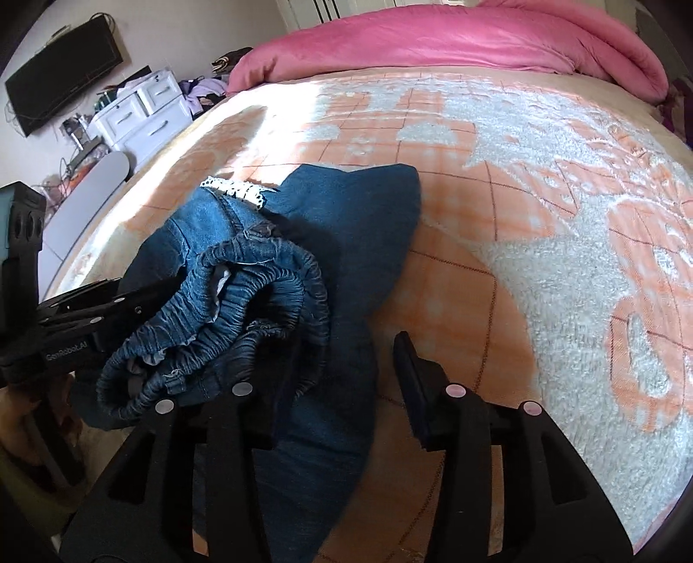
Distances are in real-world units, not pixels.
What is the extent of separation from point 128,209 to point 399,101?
0.476 meters

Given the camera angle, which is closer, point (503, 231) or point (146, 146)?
point (503, 231)

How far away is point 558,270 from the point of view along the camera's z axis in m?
0.115

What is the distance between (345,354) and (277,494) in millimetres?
70

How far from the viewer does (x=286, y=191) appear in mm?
180

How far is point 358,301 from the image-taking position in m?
0.122

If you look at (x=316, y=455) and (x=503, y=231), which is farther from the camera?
(x=503, y=231)

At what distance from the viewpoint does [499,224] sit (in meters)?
0.144

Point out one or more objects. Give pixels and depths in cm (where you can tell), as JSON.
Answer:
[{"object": "dark TV", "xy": [61, 74]}, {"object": "gathered waistband", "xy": [243, 295], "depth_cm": 10.4}]

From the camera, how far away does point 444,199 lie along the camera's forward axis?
16.7 cm

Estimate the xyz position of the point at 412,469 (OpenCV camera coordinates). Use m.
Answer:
(0.027, 0.077, 0.085)

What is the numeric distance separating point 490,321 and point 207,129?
624 mm

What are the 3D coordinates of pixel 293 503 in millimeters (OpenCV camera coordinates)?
(-21, 92, 78)

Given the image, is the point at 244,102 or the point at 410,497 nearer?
the point at 410,497

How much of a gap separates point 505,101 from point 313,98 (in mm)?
311

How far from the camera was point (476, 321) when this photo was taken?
0.116m

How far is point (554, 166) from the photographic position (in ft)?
0.526

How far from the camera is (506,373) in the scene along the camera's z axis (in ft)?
0.318
